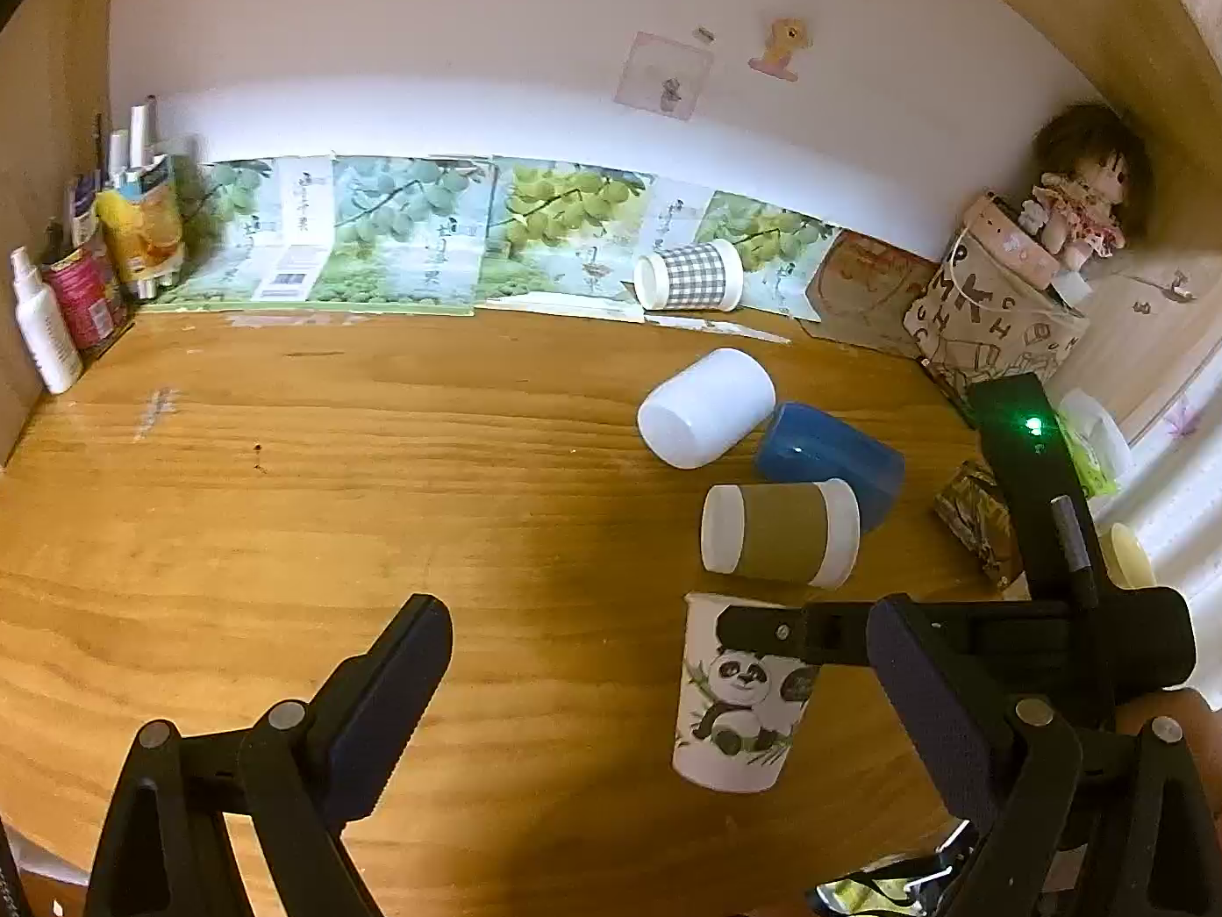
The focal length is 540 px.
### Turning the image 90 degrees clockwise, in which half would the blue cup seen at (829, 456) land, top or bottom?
Bottom

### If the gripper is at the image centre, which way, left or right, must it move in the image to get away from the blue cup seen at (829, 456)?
Left

